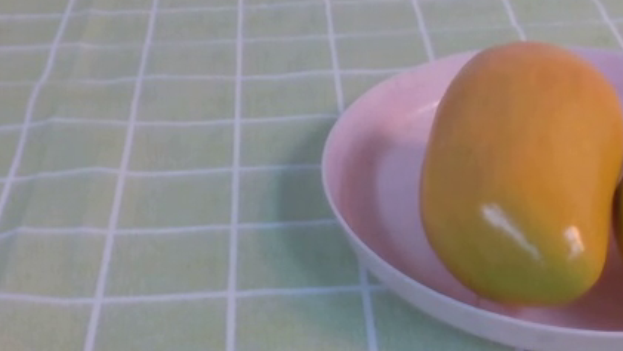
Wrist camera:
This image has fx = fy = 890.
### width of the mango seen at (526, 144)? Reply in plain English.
The mango seen at (526, 144) is approximately 6.2 centimetres in width.

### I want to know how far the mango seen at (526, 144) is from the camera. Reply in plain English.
From the viewpoint of this photo, the mango seen at (526, 144) is 28.0 centimetres away.

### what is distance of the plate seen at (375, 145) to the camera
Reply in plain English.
The estimated depth of the plate seen at (375, 145) from the camera is 37.7 centimetres.

